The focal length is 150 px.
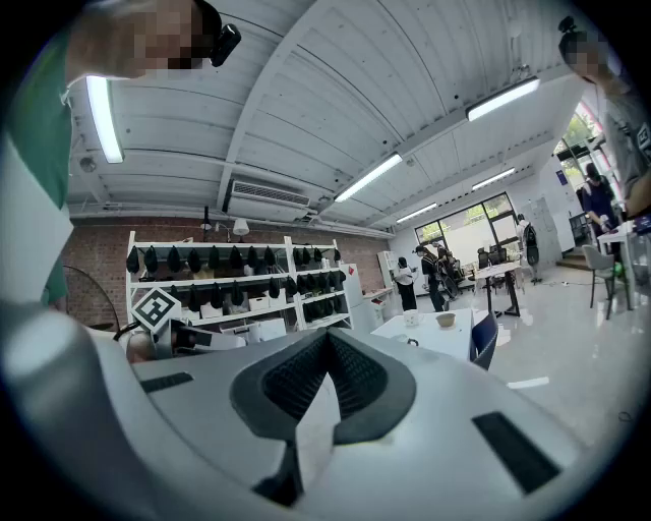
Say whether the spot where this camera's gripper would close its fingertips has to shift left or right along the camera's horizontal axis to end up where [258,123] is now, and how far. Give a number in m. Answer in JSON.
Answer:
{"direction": "left", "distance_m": 0.766}

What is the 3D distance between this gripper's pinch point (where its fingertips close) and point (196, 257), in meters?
1.98

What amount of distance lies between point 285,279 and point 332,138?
207.0cm

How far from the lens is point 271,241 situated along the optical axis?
2.90 metres

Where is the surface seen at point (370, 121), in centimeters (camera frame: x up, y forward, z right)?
(170.9, 154.3, 54.6)

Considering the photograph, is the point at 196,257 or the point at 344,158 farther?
the point at 344,158

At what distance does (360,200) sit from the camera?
364.9cm

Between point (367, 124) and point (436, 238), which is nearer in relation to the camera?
point (367, 124)

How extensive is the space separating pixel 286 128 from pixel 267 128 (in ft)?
0.75

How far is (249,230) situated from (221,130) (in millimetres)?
1737

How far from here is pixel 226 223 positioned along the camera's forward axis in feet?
7.87

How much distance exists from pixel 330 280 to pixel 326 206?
1604mm

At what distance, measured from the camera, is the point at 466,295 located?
11.276 feet

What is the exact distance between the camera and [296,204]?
259.7 cm

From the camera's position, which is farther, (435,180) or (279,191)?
(435,180)

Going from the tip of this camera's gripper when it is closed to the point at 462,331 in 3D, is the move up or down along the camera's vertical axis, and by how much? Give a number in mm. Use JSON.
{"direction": "down", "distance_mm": 316}

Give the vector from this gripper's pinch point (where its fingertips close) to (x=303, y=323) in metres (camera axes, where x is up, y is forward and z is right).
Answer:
(-0.889, 1.960, -0.332)

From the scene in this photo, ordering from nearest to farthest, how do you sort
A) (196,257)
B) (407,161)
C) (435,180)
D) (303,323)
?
(196,257), (303,323), (407,161), (435,180)

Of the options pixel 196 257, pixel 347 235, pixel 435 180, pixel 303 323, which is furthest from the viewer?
pixel 347 235

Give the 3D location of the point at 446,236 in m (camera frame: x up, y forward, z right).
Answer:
(0.704, 4.632, 4.172)

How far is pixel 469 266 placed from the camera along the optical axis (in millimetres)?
4021

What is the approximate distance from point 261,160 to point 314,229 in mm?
2138

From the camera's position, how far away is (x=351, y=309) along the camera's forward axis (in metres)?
2.82

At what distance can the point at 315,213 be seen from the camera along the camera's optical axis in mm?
3313

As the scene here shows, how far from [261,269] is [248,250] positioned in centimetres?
31.4

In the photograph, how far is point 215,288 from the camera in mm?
1539

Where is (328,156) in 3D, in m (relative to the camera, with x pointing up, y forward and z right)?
(1.499, 2.064, 0.006)
